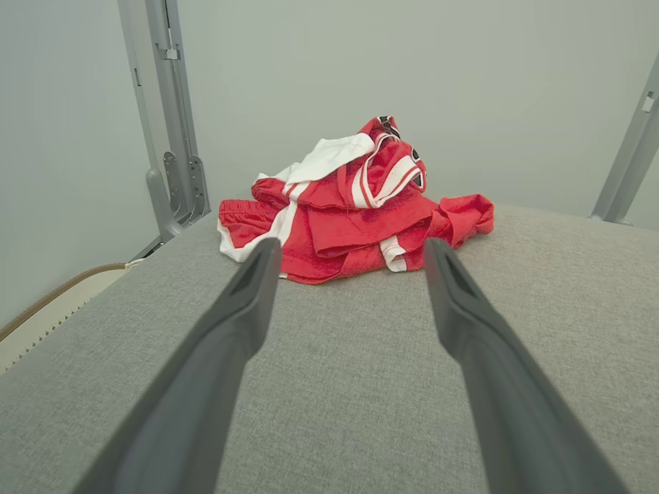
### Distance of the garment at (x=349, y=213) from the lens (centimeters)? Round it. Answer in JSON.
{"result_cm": 33}

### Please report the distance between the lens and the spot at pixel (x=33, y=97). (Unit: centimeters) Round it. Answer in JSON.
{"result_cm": 51}

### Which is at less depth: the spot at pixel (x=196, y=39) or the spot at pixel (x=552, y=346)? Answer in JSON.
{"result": "spot at pixel (x=552, y=346)"}

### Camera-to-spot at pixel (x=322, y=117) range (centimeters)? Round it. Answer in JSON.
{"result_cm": 73}

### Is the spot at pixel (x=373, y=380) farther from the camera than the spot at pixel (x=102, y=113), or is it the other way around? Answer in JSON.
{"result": "spot at pixel (x=102, y=113)"}

